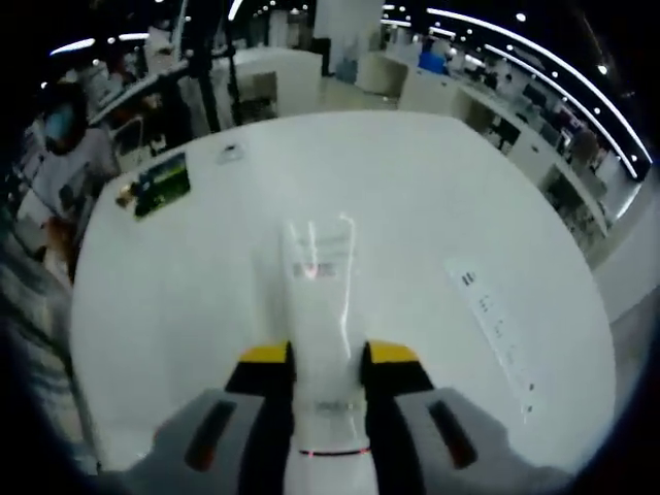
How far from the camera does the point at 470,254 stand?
0.257 m

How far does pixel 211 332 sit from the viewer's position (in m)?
0.177

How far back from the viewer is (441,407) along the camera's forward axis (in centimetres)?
4.5

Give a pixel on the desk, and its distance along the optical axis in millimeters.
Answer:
(433, 196), 315 millimeters

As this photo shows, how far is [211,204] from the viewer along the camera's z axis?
10.54 inches

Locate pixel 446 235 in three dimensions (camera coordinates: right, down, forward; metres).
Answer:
(0.161, -0.014, 0.271)

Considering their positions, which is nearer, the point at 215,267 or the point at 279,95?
the point at 215,267

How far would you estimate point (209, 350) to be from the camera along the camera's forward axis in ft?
0.548

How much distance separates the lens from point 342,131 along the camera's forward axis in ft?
1.345

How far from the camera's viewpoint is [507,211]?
328 mm

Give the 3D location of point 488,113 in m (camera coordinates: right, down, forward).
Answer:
(1.962, -1.641, 1.757)

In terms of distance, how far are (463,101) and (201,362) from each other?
2637 millimetres

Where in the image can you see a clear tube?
(320, 299)

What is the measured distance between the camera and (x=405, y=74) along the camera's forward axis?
2.464m

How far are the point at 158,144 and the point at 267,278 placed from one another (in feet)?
6.131

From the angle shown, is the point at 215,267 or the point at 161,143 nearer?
the point at 215,267

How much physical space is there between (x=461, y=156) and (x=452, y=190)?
0.181 meters

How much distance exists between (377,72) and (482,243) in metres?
3.381

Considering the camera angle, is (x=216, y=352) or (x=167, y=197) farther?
(x=167, y=197)
